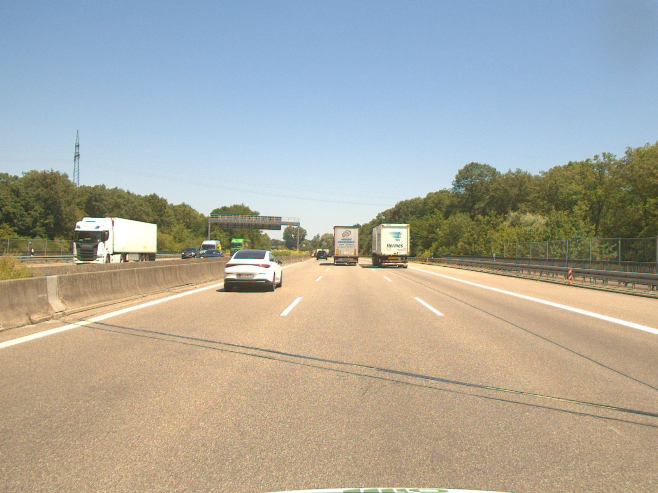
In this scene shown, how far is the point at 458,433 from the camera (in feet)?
18.9

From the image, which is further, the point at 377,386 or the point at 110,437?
the point at 377,386

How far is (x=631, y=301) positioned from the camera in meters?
20.9

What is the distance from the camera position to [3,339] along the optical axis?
480 inches

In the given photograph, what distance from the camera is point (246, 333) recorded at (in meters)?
12.9

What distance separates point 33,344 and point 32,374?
3168mm

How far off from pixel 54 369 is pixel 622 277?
22492 mm

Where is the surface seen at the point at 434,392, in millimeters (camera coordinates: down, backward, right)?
(1578, -7506, 1203)

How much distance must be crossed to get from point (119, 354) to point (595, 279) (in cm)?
2412

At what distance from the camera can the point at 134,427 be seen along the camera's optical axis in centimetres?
605

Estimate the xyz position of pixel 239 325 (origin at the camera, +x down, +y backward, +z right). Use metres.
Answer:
(1.63, -14.46, -1.92)

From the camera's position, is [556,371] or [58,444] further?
[556,371]

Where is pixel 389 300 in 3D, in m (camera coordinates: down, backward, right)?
(1.68, -21.48, 1.97)

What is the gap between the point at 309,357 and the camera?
10027mm

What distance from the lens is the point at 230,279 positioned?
70.7ft

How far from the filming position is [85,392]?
7.58m

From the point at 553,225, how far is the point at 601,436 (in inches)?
2458

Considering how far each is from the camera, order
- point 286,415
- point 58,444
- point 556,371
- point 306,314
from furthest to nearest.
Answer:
point 306,314 → point 556,371 → point 286,415 → point 58,444

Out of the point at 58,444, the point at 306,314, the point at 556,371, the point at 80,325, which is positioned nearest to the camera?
the point at 58,444

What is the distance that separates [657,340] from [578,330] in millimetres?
1643

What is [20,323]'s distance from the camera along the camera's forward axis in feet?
43.6

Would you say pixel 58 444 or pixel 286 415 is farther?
pixel 286 415

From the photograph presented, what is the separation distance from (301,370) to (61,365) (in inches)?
132
